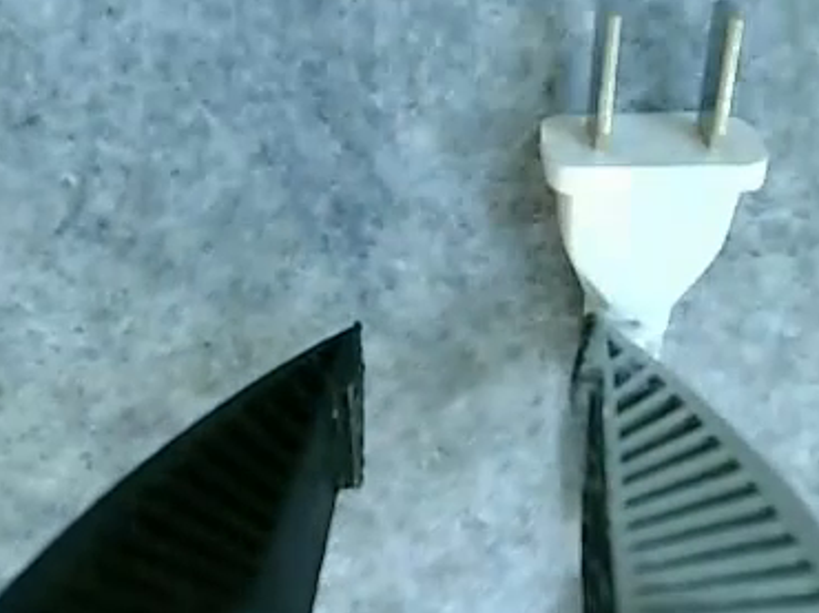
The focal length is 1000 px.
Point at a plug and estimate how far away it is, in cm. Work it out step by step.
Location: (654, 193)
Opposite edges: (556, 195), (767, 157)
Apparent size = sqrt((767 - 556)**2 + (195 - 157)**2) = 214 px
Real size ~ 2.4 cm
Distance from the camera = focal length * real size / apparent size = 1000 * 2.4 / 214 = 11.2 cm
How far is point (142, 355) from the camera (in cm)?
13.3
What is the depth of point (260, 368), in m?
0.134
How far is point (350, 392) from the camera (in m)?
0.120
